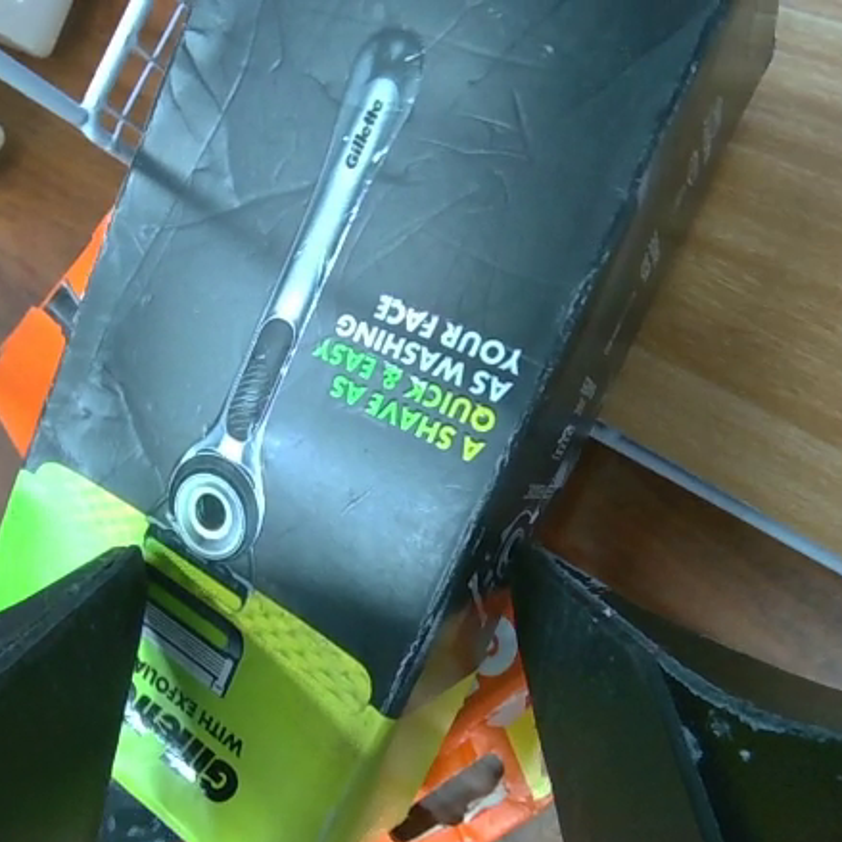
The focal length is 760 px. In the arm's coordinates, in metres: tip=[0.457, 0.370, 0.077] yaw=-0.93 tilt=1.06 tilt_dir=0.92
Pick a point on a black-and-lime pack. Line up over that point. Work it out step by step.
Black-and-lime pack: pixel (401, 219)
Spot straight below the gripper: (326, 563)
Gap right in the picture: about 0.024 m
Gap up in the picture: about 0.058 m
Picture right, in the arm's axes = (cos(yaw), sin(yaw)) = (cos(-0.93), sin(-0.93)) = (0.598, -0.802)
Picture up, in the arm's axes = (-sin(yaw), cos(yaw)) = (0.802, 0.598)
Move = gap right * picture right + gap up * picture up = 0.024 * (0.598, -0.802) + 0.058 * (0.802, 0.598) = (0.061, 0.015) m
New position = tip + move = (0.457, 0.370) + (0.061, 0.015) = (0.518, 0.385) m
Length of the move = sqrt(0.061^2 + 0.015^2) = 0.063 m
Already lined up (within 0.02 m)? 0.063 >= 0.02, so no
